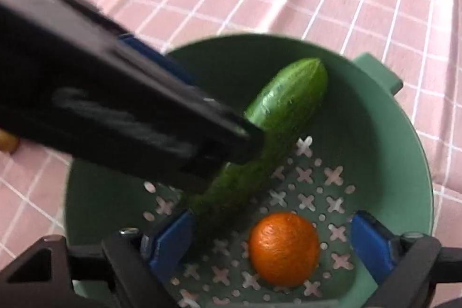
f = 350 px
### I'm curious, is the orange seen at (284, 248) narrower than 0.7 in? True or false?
False

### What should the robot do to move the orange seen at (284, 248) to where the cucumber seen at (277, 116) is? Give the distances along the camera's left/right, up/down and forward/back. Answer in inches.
0.1 left, 2.8 up and 0.5 forward

